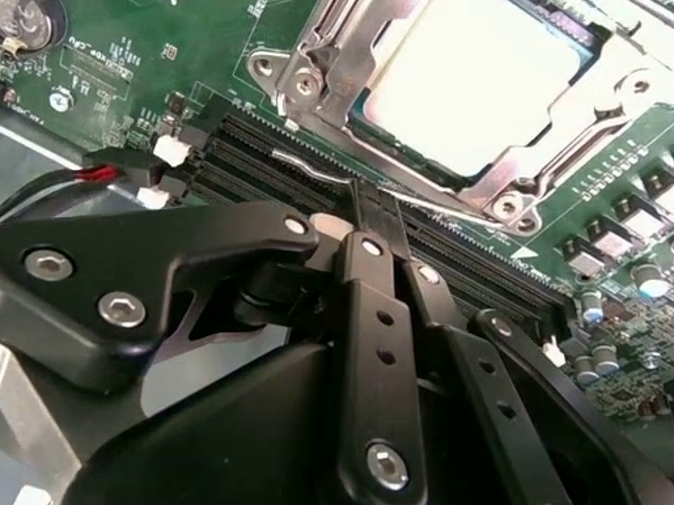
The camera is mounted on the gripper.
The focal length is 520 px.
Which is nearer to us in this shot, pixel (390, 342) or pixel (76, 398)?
pixel (76, 398)
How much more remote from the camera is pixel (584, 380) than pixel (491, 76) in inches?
3
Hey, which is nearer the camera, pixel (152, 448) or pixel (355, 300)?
pixel (152, 448)
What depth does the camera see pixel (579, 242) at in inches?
6
